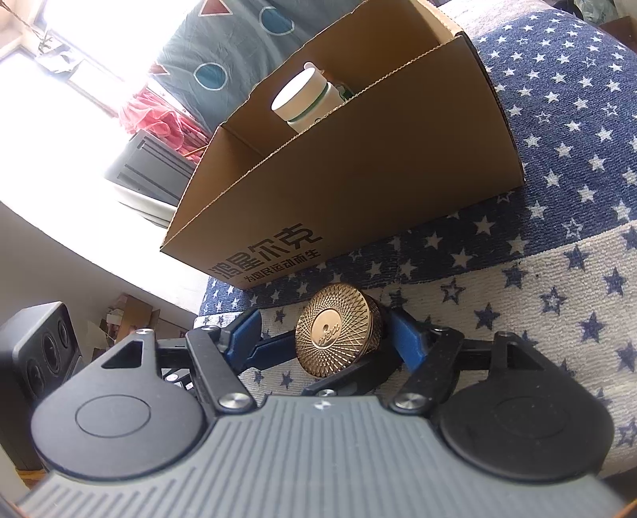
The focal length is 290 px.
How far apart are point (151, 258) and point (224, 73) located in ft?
4.568

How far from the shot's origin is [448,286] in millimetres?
191

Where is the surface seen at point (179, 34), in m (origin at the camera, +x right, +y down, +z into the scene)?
(-0.975, -1.432, 1.489)

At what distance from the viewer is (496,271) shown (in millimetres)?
172

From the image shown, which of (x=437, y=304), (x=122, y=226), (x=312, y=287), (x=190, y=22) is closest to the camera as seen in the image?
(x=437, y=304)

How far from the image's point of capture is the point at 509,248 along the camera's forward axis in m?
0.173

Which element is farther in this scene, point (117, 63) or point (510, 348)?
point (117, 63)

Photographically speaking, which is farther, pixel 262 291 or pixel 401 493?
pixel 262 291

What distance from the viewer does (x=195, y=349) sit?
8.0 cm

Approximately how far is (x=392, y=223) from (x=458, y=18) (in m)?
0.410

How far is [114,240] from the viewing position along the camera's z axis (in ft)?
3.353

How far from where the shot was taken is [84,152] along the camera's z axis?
1.641 meters

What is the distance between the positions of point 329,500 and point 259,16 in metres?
2.072

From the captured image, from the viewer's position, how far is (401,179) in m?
0.194

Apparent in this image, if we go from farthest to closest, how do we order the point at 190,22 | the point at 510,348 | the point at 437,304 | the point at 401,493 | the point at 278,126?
1. the point at 190,22
2. the point at 278,126
3. the point at 437,304
4. the point at 510,348
5. the point at 401,493

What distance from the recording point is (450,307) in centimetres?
18.2

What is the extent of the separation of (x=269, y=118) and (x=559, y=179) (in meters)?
0.387

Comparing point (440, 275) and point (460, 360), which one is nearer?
point (460, 360)

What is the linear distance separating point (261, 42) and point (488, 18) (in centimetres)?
174.2

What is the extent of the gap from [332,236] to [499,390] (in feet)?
0.689

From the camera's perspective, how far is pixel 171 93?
182.9 centimetres

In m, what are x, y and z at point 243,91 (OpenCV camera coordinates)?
(-0.555, -1.090, 1.871)

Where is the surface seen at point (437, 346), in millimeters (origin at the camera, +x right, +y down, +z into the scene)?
(35, 31, 83)
